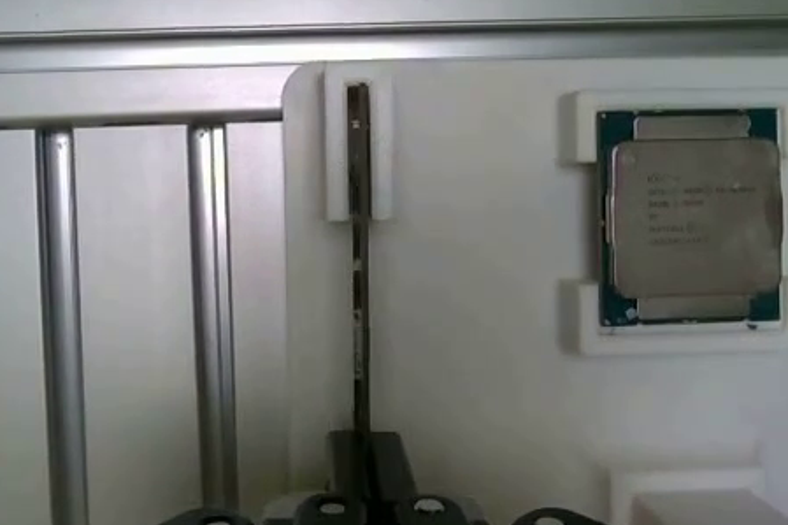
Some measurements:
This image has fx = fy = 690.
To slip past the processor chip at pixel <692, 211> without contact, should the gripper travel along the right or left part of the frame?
left
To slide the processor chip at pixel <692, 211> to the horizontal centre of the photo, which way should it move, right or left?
left
